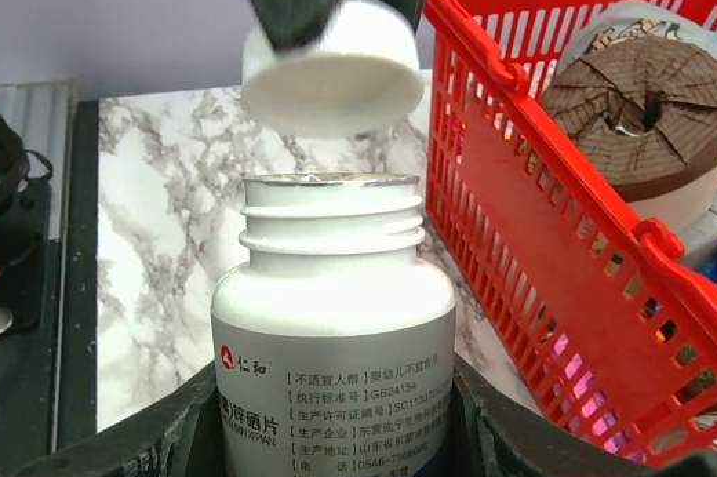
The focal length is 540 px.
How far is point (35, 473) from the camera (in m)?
0.073
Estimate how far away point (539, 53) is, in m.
0.511
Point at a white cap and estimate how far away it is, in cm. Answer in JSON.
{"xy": [349, 83], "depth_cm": 11.2}
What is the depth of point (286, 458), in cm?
9.9
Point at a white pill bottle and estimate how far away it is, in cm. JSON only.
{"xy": [334, 324], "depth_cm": 9.4}
